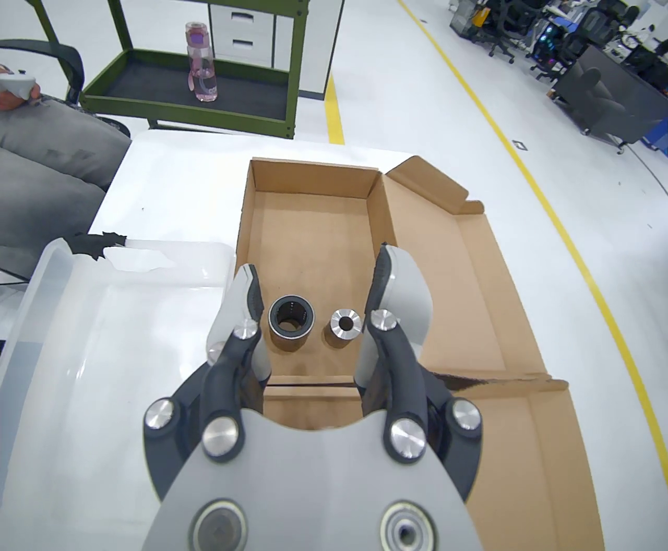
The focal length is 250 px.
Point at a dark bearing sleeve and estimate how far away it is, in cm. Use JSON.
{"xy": [291, 318], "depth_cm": 31.4}
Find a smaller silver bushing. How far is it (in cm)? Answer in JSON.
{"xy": [343, 326], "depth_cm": 31.1}
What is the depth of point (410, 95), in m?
1.95
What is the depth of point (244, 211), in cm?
35.0
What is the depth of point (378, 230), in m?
0.41
